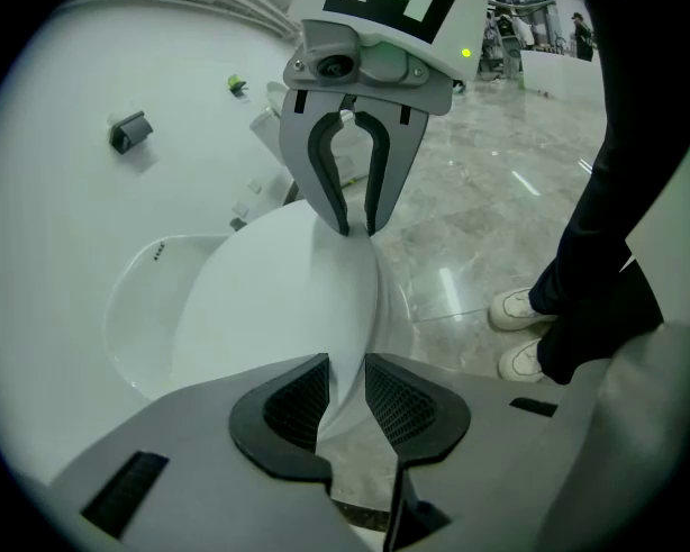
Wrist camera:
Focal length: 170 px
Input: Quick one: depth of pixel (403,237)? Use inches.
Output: That's 27.4 inches.
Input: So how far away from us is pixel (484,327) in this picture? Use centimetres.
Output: Around 42.3 centimetres.
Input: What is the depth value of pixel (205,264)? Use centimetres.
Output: The depth is 34.5 centimetres.
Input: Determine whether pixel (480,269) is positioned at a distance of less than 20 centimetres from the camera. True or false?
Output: false
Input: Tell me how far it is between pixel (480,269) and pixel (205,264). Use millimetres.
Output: It comes to 820 millimetres.
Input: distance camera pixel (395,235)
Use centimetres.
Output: I'd estimate 72.4 centimetres.
